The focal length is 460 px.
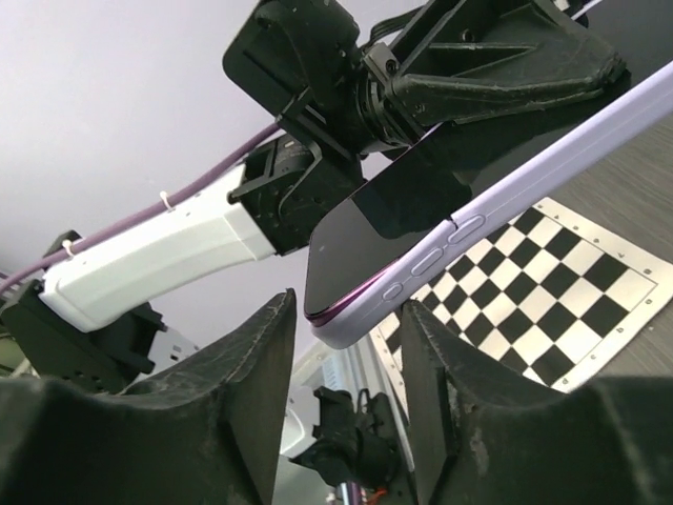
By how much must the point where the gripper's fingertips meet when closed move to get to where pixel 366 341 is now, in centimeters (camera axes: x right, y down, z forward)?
(4.7, 13.1, 60.7)

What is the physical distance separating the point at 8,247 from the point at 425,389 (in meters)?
0.792

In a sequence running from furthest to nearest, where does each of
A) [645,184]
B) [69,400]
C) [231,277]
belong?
[231,277], [645,184], [69,400]

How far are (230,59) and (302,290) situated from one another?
569 millimetres

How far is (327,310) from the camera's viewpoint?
0.148 m

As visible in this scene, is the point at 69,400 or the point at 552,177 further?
the point at 552,177

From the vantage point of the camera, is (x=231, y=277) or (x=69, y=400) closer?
(x=69, y=400)

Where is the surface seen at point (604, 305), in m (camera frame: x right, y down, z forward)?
(0.280, 0.056, 0.461)

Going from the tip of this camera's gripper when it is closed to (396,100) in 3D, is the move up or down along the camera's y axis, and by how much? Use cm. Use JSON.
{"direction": "up", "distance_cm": 7.8}

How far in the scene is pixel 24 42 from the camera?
55.9 centimetres

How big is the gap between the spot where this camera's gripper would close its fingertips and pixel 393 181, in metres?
0.060

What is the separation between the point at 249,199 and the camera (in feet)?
0.975

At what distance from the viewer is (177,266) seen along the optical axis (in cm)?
33.4

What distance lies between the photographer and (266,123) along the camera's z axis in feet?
2.120

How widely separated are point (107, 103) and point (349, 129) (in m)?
0.466

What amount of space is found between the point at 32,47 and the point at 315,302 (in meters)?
0.605

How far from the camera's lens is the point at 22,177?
0.642 metres

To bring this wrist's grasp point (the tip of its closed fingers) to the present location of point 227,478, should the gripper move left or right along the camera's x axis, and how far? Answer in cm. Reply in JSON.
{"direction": "left", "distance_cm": 2.0}

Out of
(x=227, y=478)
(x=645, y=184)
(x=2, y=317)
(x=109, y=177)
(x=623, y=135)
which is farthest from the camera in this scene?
(x=109, y=177)

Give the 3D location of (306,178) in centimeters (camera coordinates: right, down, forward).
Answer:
(-1.8, -4.6, 28.3)

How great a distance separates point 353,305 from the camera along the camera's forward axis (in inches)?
5.63

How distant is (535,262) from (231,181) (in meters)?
0.411

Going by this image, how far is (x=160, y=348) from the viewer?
1.445ft

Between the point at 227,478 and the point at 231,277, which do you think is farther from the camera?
the point at 231,277

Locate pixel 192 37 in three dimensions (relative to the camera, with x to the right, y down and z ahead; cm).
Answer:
(-18.1, -27.1, 57.8)

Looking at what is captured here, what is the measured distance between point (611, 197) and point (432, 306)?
27.9 centimetres

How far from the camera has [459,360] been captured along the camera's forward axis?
9.1 cm
